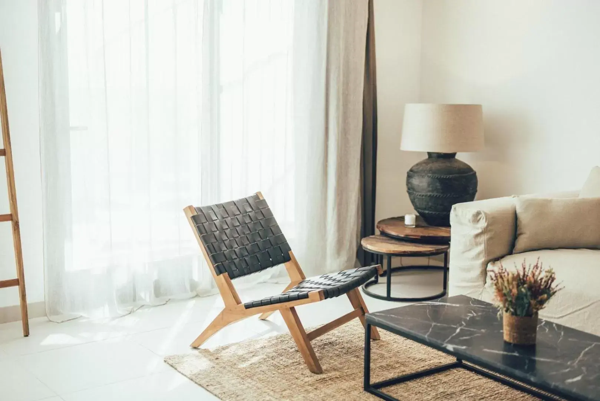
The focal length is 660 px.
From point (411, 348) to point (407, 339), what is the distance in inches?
5.0

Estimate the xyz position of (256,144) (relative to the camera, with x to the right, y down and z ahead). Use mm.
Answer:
(-280, -361, 4266)

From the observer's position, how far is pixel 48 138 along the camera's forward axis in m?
3.46

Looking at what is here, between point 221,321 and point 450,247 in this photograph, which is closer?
point 221,321

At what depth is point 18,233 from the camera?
3.35 metres

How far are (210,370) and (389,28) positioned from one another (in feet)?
9.80

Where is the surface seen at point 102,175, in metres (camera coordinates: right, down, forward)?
(-1.09, -0.14, 3.64)

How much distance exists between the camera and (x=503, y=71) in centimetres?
438

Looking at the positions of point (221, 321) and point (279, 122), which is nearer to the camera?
point (221, 321)

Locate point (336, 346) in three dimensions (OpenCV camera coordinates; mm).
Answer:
(176, 709, 3213)

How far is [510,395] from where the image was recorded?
8.70 ft

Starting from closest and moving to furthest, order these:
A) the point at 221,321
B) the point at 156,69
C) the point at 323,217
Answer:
the point at 221,321 → the point at 156,69 → the point at 323,217

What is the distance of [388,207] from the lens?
16.7 feet

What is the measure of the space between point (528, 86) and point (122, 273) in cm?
277

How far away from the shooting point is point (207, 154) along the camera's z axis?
13.2 feet

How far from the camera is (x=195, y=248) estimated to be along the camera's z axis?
4.10m

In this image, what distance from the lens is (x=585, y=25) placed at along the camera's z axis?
12.7ft

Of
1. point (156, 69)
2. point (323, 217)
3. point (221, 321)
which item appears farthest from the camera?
point (323, 217)

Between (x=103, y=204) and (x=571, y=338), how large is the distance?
8.17ft

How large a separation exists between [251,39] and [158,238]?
1373mm

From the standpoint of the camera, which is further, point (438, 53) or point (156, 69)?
point (438, 53)

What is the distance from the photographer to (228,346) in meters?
3.22

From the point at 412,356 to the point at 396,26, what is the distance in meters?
2.71
